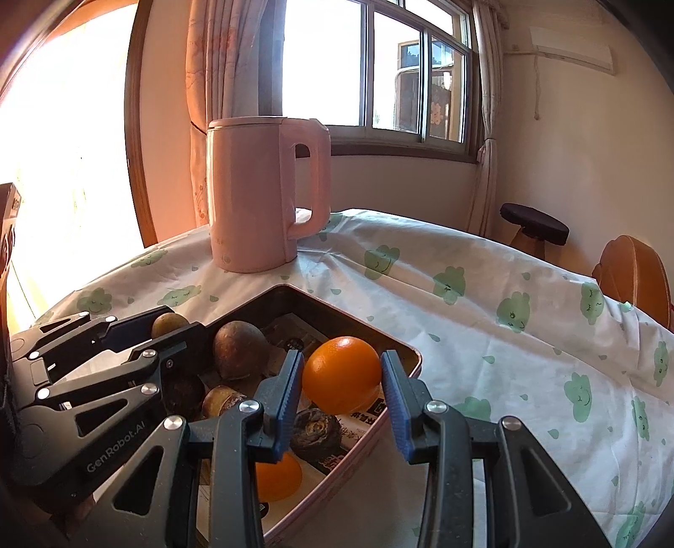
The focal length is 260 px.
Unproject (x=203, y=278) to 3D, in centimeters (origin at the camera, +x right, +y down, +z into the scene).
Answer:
(-19.3, -1.6, 33.0)

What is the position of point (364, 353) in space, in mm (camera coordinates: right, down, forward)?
(11, 28, 112)

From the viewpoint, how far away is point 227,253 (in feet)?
1.115

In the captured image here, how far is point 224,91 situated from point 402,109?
1.159 meters

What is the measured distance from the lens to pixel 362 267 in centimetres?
34.1

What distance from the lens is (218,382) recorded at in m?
0.195

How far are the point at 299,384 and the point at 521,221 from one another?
1.970 meters

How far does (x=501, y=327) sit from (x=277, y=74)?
117.6 centimetres

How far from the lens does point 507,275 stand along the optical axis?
10.91 inches

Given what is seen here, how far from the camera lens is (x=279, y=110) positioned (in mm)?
887

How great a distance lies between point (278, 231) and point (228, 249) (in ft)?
0.250

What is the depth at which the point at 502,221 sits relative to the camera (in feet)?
6.327

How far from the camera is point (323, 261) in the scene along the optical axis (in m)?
0.366

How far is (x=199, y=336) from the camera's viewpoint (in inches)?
5.30

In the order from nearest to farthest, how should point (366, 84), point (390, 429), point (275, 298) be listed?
1. point (390, 429)
2. point (275, 298)
3. point (366, 84)

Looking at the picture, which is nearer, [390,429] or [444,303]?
[390,429]

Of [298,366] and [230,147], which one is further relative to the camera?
[230,147]
